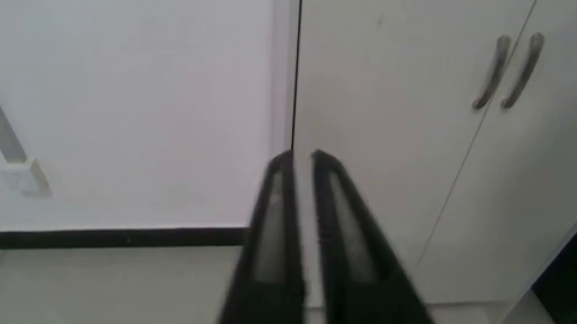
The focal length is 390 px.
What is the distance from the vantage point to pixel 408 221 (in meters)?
0.54

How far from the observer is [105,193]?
2.456 feet

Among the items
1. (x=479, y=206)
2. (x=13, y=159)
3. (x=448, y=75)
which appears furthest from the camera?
(x=13, y=159)

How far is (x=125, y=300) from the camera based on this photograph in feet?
2.50

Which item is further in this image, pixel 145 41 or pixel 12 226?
pixel 12 226

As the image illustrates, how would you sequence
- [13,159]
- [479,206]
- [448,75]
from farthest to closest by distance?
[13,159], [479,206], [448,75]

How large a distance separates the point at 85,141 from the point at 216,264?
0.37 m

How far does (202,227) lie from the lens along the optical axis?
2.734 feet

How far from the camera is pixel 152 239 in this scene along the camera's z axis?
2.735ft

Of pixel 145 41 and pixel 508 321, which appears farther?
pixel 508 321

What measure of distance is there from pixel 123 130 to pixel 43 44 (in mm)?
176

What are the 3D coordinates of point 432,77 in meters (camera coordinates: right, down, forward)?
(0.143, -0.085, 0.400)

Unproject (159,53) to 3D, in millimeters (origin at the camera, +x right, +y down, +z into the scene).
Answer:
(-200, -167, 593)

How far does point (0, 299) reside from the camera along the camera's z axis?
2.422 feet

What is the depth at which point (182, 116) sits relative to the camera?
0.66 m

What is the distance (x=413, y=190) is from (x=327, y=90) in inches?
7.66

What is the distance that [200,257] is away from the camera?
2.770 ft

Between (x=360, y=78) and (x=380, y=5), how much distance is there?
0.07 m

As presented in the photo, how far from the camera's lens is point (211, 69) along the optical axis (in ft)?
2.02

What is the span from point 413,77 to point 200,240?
24.35 inches

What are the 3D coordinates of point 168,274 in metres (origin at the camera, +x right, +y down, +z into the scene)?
(-0.260, 0.241, 0.811)

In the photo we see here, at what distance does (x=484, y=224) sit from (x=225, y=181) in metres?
0.45

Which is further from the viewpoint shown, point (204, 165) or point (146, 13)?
point (204, 165)
